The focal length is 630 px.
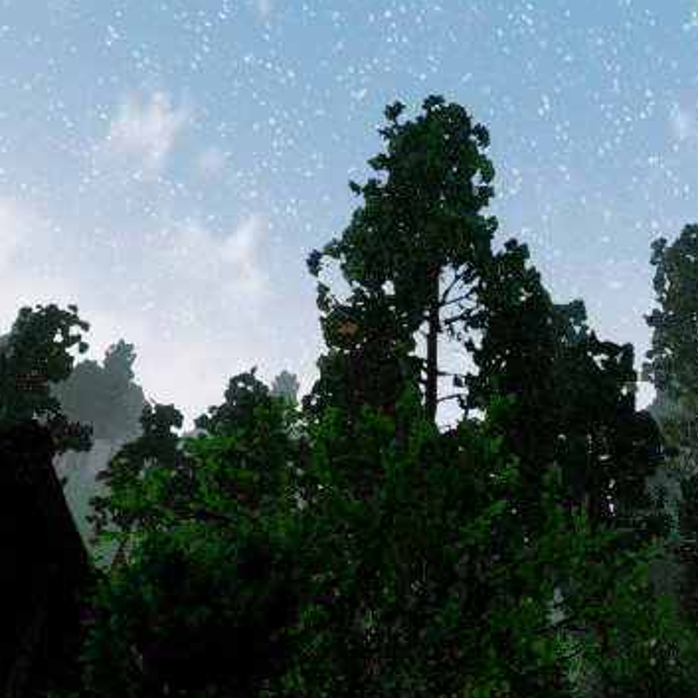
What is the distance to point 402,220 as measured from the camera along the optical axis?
5671cm

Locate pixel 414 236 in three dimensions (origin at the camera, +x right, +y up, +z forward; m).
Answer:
(4.85, 7.96, 44.22)

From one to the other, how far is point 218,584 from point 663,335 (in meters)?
81.6

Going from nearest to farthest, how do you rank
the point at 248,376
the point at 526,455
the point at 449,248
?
the point at 526,455 → the point at 449,248 → the point at 248,376

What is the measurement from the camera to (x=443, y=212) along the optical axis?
1782 inches

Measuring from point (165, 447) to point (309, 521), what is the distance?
203 ft

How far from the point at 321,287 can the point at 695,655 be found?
141 feet

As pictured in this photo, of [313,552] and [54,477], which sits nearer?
[313,552]

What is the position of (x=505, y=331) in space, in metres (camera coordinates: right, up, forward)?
(11.08, 1.26, 42.98)

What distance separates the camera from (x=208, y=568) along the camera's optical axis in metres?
3.43

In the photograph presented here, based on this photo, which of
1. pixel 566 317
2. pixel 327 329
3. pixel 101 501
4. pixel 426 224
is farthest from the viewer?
pixel 566 317

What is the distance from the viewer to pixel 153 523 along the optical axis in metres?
58.9

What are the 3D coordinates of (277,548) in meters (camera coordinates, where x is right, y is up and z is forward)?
(-0.38, -1.16, 3.77)

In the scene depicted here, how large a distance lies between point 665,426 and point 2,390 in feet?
219

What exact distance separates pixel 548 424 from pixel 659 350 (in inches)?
1741

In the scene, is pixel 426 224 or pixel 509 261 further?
pixel 426 224

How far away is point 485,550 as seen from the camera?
64.3 ft

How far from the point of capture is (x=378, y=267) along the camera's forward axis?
148 ft

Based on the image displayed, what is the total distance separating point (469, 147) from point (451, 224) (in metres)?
7.92

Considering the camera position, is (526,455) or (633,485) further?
(633,485)

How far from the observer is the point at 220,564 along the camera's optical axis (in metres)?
3.41

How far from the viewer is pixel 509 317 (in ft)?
149

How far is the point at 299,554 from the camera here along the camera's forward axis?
368 centimetres
